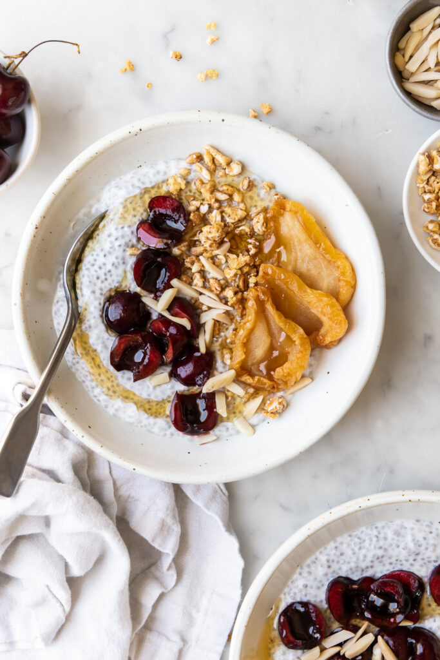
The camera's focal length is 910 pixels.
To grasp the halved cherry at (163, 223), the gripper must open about 0.028 metres.
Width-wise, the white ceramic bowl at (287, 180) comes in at 0.200 metres.
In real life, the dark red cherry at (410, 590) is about 0.028 metres long.
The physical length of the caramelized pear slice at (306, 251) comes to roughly 0.064 metres.
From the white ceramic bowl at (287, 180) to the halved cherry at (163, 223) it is 0.072 metres.
